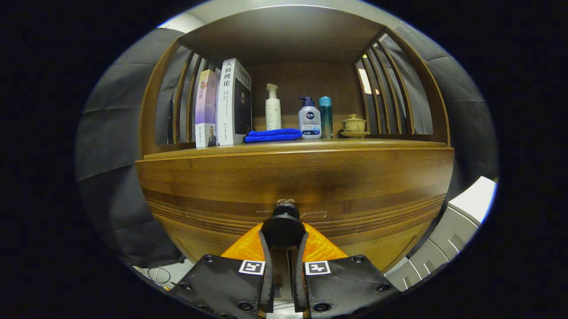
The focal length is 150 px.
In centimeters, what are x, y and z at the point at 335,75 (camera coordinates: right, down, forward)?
(18.0, -39.4, 42.8)

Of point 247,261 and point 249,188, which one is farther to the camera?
point 249,188

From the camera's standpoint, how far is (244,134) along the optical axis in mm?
367

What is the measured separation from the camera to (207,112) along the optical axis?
28.8 centimetres

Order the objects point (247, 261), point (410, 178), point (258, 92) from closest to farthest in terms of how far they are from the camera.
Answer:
point (247, 261) < point (410, 178) < point (258, 92)

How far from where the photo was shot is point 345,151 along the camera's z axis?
0.458ft

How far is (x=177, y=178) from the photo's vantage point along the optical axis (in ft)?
0.532

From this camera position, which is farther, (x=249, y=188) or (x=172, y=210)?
(x=172, y=210)

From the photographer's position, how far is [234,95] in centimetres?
28.5

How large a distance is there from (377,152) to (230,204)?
0.184 meters

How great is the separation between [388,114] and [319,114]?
0.198m

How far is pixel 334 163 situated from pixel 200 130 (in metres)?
0.301

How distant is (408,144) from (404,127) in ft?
0.607

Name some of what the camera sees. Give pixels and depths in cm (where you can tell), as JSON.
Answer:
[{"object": "teal bottle", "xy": [326, 116], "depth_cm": 37.8}, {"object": "folded blue cloth", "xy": [272, 135], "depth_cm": 33.1}, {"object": "lidded teacup", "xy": [353, 125], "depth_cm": 37.9}, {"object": "white pump bottle", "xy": [272, 109], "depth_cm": 36.7}, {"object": "countertop", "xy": [377, 142]}, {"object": "round dark knob", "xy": [282, 226], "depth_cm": 11.3}]

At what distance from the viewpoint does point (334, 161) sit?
0.468ft

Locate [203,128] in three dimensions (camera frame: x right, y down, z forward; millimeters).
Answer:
(-196, -98, 285)

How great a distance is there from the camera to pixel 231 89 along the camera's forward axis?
0.887 ft

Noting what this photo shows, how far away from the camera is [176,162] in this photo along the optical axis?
0.157m
